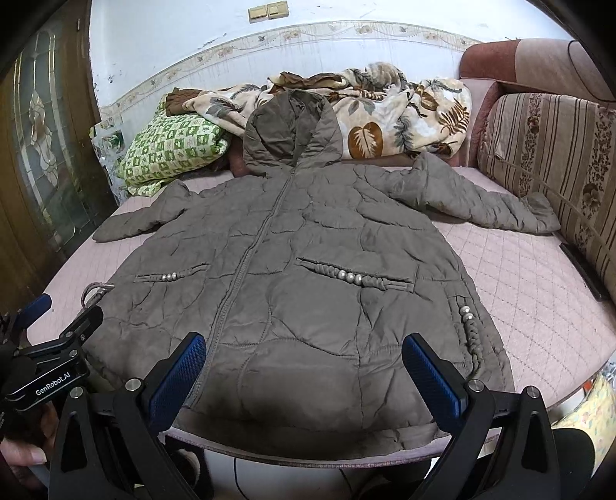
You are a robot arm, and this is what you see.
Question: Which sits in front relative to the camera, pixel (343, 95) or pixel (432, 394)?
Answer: It looks like pixel (432, 394) is nearer.

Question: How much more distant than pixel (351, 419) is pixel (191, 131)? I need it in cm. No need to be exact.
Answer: Around 47 centimeters, I think.

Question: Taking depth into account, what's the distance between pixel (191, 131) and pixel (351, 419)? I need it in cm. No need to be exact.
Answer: Best guess: 82 centimeters.

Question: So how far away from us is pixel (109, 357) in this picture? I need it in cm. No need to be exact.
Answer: 19 centimeters or so.

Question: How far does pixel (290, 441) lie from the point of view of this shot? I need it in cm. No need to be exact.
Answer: 14 centimeters from the camera.

